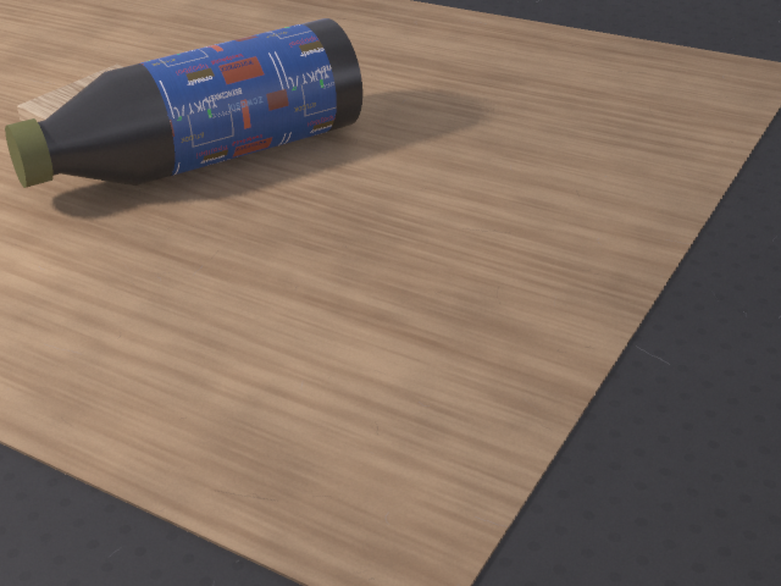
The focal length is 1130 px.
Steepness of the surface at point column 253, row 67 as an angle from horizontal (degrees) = 37
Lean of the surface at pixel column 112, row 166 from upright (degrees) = 17
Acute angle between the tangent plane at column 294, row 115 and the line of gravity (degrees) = 6
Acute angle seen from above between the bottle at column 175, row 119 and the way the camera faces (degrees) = 60
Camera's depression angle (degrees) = 35
